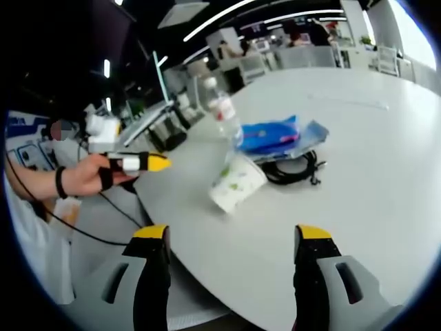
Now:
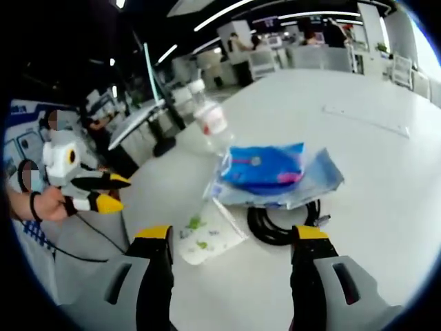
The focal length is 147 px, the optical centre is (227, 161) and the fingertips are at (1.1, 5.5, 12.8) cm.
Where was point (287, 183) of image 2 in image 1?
[288, 141]
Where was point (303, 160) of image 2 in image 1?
[297, 126]
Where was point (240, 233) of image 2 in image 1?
[261, 174]
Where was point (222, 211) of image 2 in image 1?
[247, 159]
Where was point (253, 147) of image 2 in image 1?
[259, 123]
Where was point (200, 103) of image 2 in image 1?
[213, 96]
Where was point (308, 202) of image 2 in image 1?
[306, 152]
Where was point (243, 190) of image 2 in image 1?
[256, 153]
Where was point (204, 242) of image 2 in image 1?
[235, 184]
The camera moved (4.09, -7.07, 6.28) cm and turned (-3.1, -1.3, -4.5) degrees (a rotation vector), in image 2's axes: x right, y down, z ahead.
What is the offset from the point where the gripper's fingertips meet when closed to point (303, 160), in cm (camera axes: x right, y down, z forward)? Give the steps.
In image 1: (297, 126)
Lens distortion: too large to triangulate
Estimated depth ≈ 18.9 cm
Right of the camera ≈ 10.8 cm
Down from the camera ≈ -0.2 cm
From the fingertips = (right, down, depth) - fingertips = (10.8, -0.2, 18.9) - (1.1, 5.5, 12.8) = (9.7, -5.7, 6.1) cm
Is that point where the fingertips would close? no
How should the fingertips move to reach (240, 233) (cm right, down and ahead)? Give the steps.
In image 1: (261, 174)
Lens distortion: too large to triangulate
Estimated depth ≈ 15.4 cm
Right of the camera ≈ 1.4 cm
Down from the camera ≈ 8.3 cm
From the fingertips = (right, down, depth) - fingertips = (1.4, 8.3, 15.4) - (1.1, 5.5, 12.8) = (0.3, 2.8, 2.6) cm
Is that point where the fingertips would close? no
